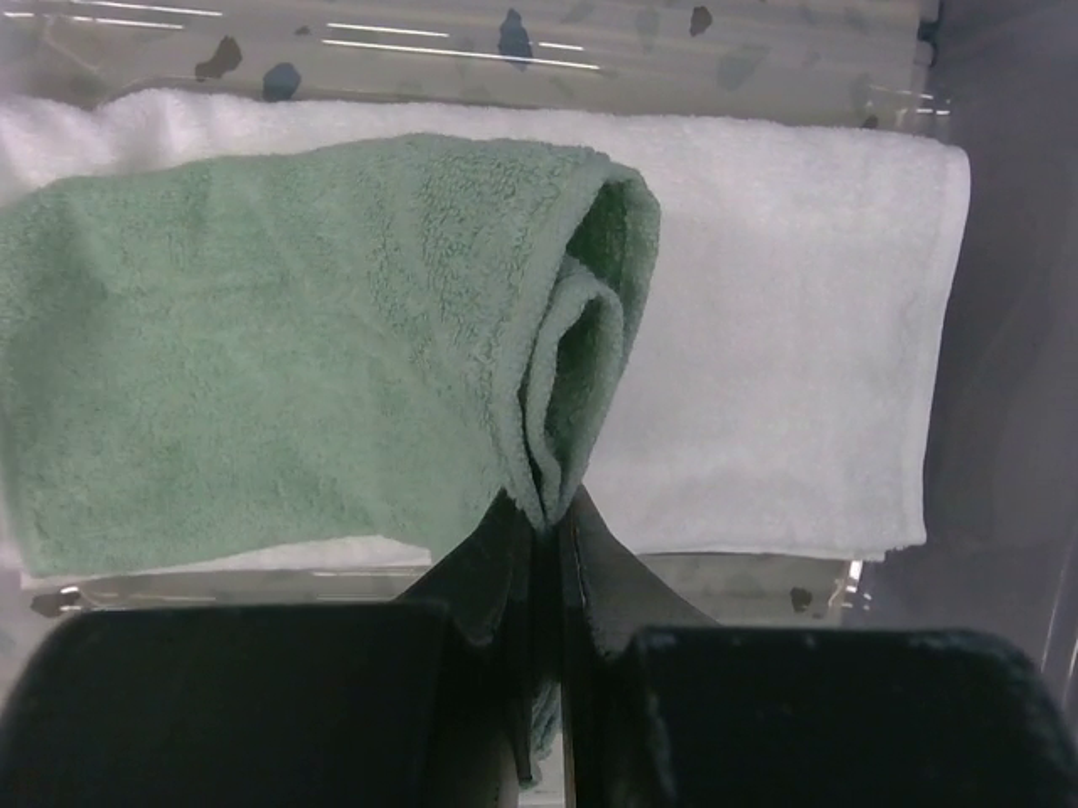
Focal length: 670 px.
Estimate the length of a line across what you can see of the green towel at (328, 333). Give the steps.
Real size ≈ 12.8 cm
Edge pixels: (319, 150), (339, 536)
Apparent size = sqrt((339 - 319)^2 + (536 - 150)^2) = 387 px
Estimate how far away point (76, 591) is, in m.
0.271
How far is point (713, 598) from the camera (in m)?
0.307
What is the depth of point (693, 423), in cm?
24.9
